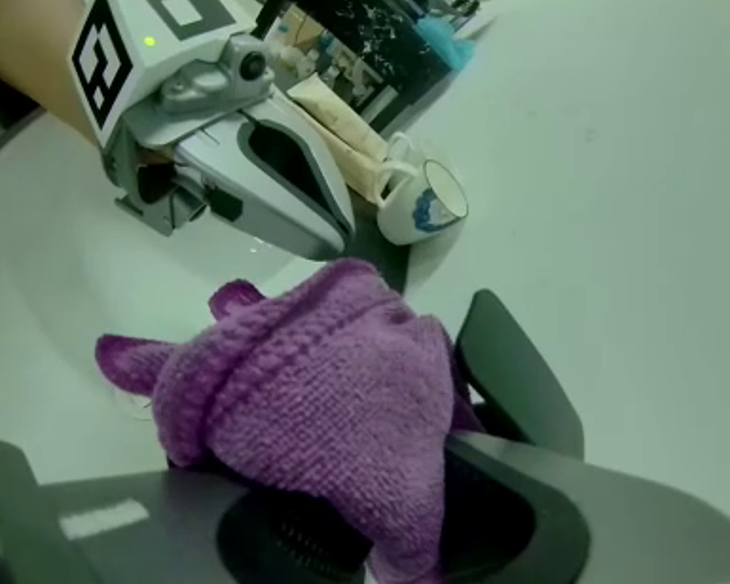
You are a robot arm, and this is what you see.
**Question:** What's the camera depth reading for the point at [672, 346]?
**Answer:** 104 mm

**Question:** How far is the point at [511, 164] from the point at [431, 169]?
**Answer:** 98 mm

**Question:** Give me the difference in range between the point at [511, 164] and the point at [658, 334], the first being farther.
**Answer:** 177 mm

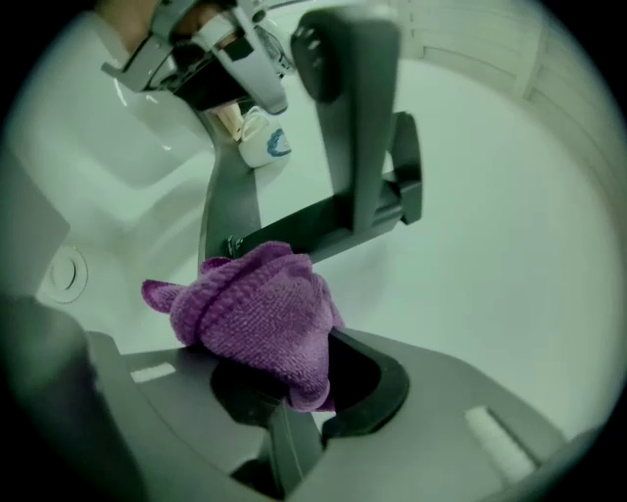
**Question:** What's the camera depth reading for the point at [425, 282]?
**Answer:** 142 mm

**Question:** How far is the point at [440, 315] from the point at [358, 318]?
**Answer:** 93 mm

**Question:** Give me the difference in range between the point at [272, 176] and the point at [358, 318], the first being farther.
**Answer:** 126 mm

